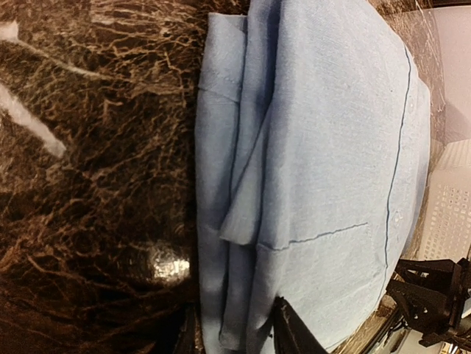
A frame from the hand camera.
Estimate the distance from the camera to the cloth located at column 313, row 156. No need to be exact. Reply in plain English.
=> From the lens, the cloth located at column 313, row 156 is about 9 cm away.
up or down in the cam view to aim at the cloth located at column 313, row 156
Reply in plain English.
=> To be aimed dead at the cloth located at column 313, row 156, I should move in my camera view up.
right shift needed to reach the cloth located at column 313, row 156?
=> Yep
